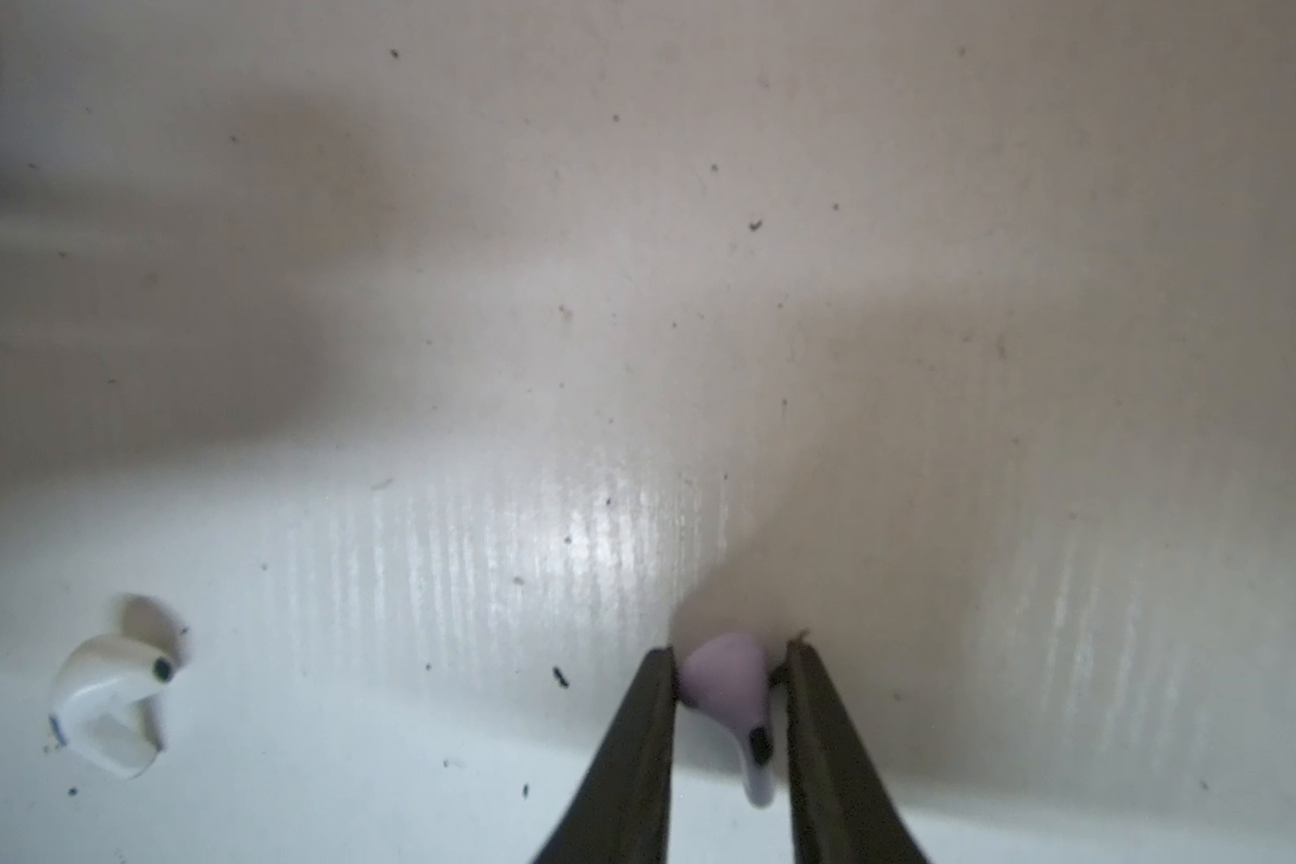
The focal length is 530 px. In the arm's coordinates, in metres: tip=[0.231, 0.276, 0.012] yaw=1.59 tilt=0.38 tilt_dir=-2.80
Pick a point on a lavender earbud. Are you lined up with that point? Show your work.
Lavender earbud: at (723, 673)
Going straight down, the gripper lands at: (722, 677)
Offset right in the picture ≈ 0.000 m
Offset up in the picture ≈ 0.001 m
Picture right, in the arm's axes = (cos(yaw), sin(yaw)) = (cos(1.59), sin(1.59)) = (-0.019, 1.000)
Picture up, in the arm's axes = (-sin(yaw), cos(yaw)) = (-1.000, -0.019)
Move = offset right * picture right + offset up * picture up = 0.000 * (-0.019, 1.000) + 0.001 * (-1.000, -0.019) = (-0.001, 0.000) m
Goal = tip + move = (0.231, 0.276) + (-0.001, 0.000) = (0.230, 0.276) m
Length of the move = sqrt((-0.001)^2 + 0.000^2) = 0.001 m
Lined up (within 0.02 m)? 0.001 < 0.02, so yes
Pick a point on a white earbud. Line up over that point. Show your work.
White earbud: at (114, 670)
Going straight down, the gripper lands at: (722, 677)
Offset right in the picture ≈ -0.118 m
Offset up in the picture ≈ -0.004 m
Picture right, in the arm's axes = (cos(yaw), sin(yaw)) = (cos(1.59), sin(1.59)) = (-0.019, 1.000)
Picture up, in the arm's axes = (-sin(yaw), cos(yaw)) = (-1.000, -0.019)
Move = offset right * picture right + offset up * picture up = -0.118 * (-0.019, 1.000) + (-0.004) * (-1.000, -0.019) = (0.006, -0.118) m
Goal = tip + move = (0.231, 0.276) + (0.006, -0.118) = (0.237, 0.158) m
Length of the move = sqrt(0.006^2 + (-0.118)^2) = 0.118 m
Lined up to begin with (within 0.02 m)? 0.118 >= 0.02, so no
